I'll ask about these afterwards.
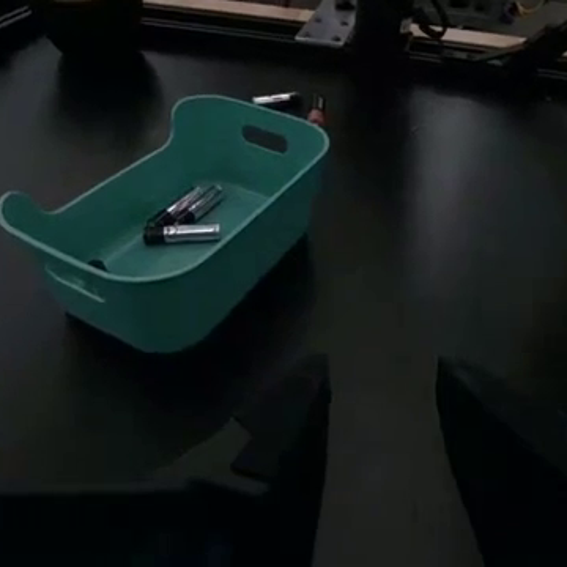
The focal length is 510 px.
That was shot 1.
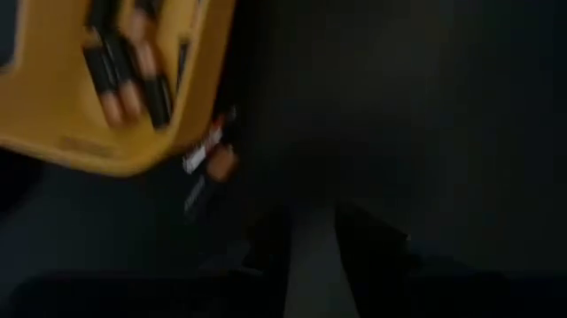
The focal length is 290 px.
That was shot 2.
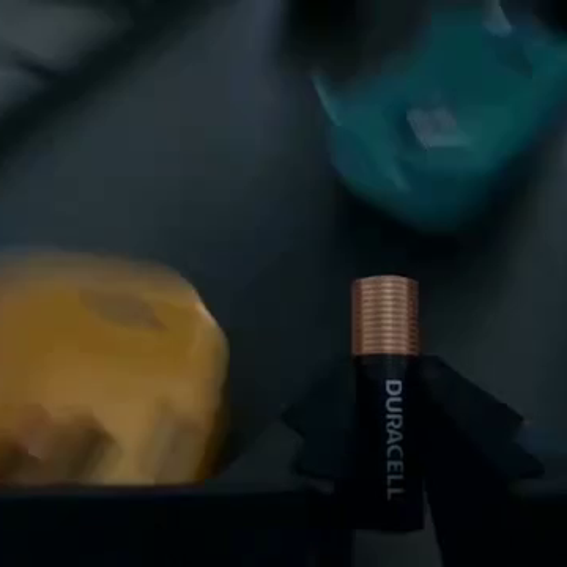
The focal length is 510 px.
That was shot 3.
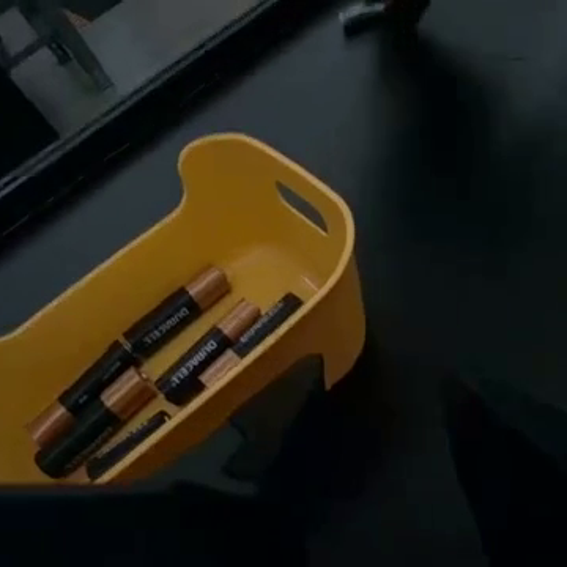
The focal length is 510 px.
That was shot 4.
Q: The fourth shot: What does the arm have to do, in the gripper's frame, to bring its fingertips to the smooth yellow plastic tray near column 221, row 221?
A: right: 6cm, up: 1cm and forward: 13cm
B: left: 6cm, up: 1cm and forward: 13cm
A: B: left: 6cm, up: 1cm and forward: 13cm
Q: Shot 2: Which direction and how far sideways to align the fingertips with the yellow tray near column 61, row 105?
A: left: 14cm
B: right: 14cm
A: A: left: 14cm
